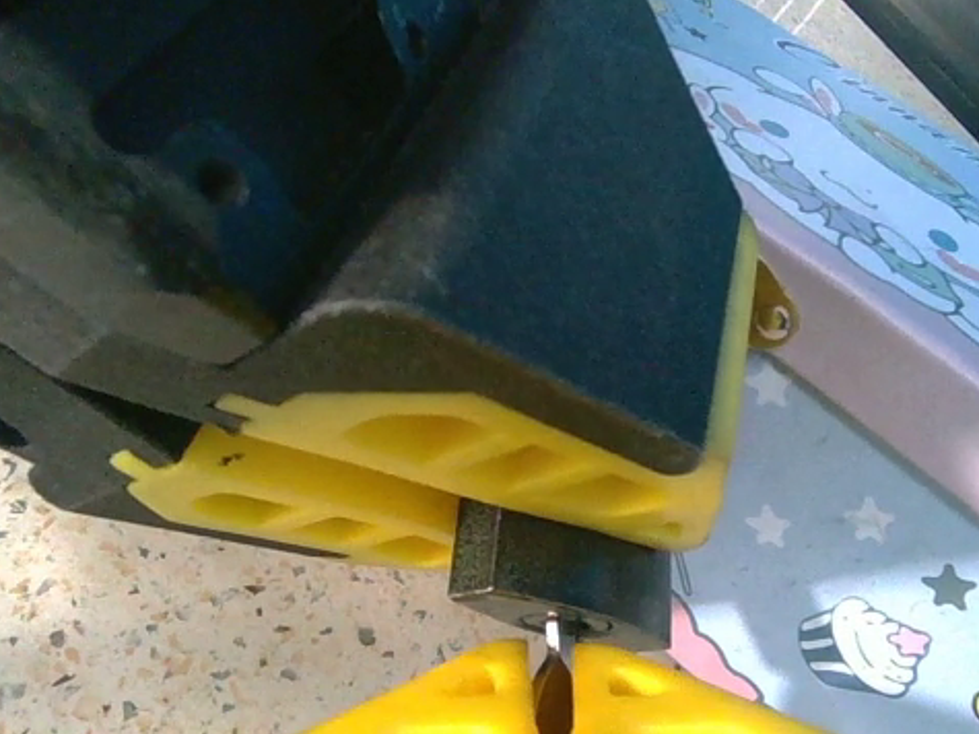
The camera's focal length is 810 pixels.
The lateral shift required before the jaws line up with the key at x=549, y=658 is 0.1 centimetres to the left.
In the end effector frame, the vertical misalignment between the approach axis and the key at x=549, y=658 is 0.8 centimetres up.
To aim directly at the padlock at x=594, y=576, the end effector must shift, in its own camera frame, up.
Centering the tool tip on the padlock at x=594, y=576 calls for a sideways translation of 0.4 centimetres to the right.
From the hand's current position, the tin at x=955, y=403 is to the right.
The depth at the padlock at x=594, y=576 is 8.7 centimetres.
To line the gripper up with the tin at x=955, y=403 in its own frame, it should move 5.1 centimetres to the right and 2.5 centimetres up.
